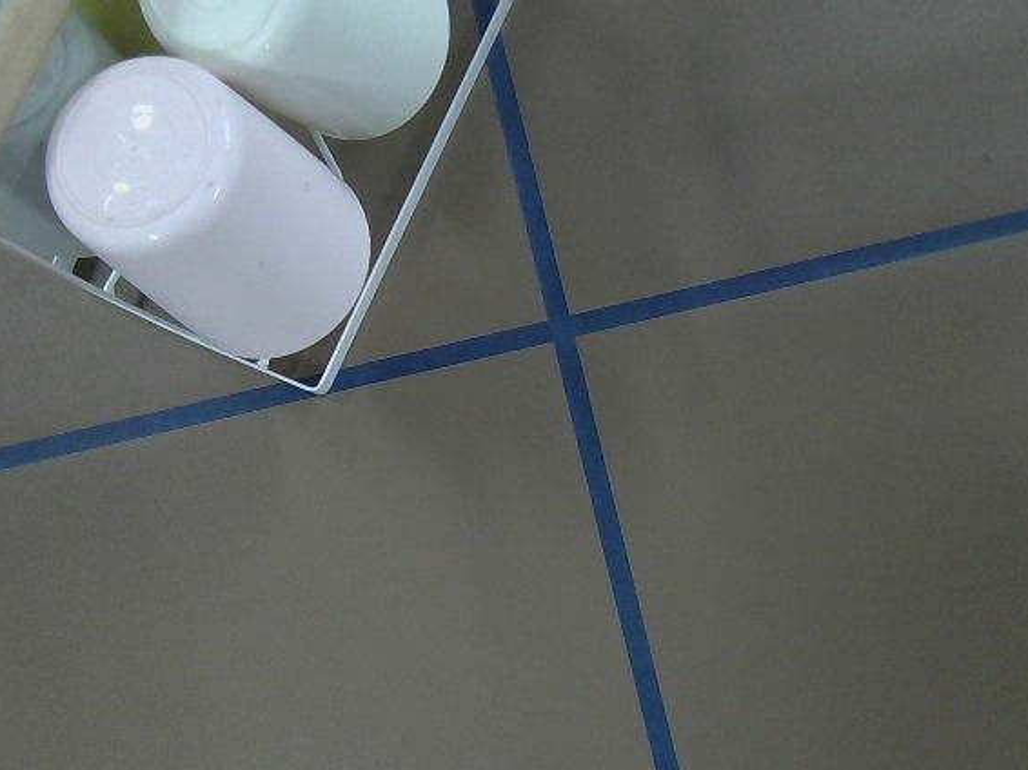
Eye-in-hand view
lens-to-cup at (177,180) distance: 219 millimeters
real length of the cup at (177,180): 99 millimeters
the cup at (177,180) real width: 60 millimeters
